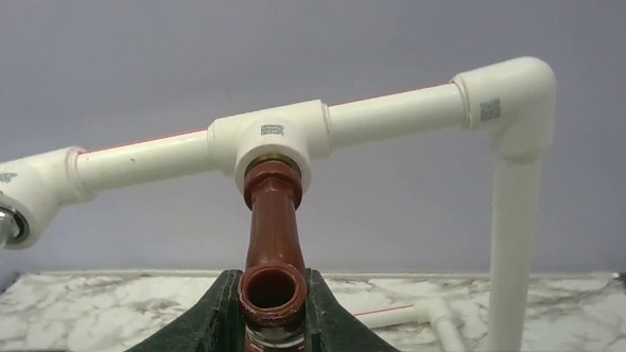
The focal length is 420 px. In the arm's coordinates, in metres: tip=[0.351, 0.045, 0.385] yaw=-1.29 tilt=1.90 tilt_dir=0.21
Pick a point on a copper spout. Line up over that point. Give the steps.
Copper spout: at (273, 289)
Where the gripper would land: (273, 281)
Error right in the image ≈ 0.002 m
Error up in the image ≈ -0.014 m
Image right, in the arm's axes = (cos(yaw), sin(yaw)) = (cos(-1.29), sin(-1.29)) = (0.277, -0.961)
Image up, in the arm's axes = (-sin(yaw), cos(yaw)) = (0.961, 0.277)
Move = error right * image right + error up * image up = 0.002 * (0.277, -0.961) + (-0.014) * (0.961, 0.277) = (-0.013, -0.006) m
Goal = tip + move = (0.351, 0.045) + (-0.013, -0.006) = (0.338, 0.039) m
Distance to move = sqrt((-0.013)^2 + (-0.006)^2) = 0.014 m
Lined up before moving (within 0.02 m)? 0.014 < 0.02, so yes
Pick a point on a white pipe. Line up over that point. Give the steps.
White pipe: at (429, 109)
Where the gripper would land: (273, 281)
Error right in the image ≈ 0.084 m
Error up in the image ≈ 0.097 m
Image right, in the arm's axes = (cos(yaw), sin(yaw)) = (cos(-1.29), sin(-1.29)) = (0.277, -0.961)
Image up, in the arm's axes = (-sin(yaw), cos(yaw)) = (0.961, 0.277)
Move = error right * image right + error up * image up = 0.084 * (0.277, -0.961) + 0.097 * (0.961, 0.277) = (0.116, -0.054) m
Goal = tip + move = (0.351, 0.045) + (0.116, -0.054) = (0.467, -0.009) m
Distance to move = sqrt(0.116^2 + (-0.054)^2) = 0.128 m
Lined up before moving (within 0.02 m)? 0.128 >= 0.02, so no
